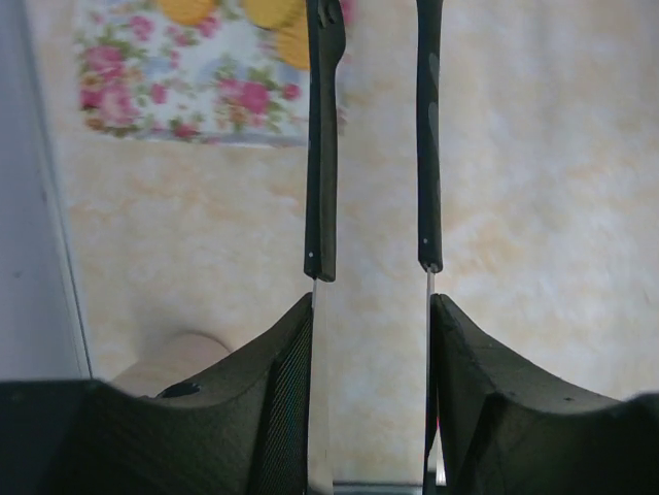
floral mat visible: Yes
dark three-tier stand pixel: Dark three-tier stand not visible
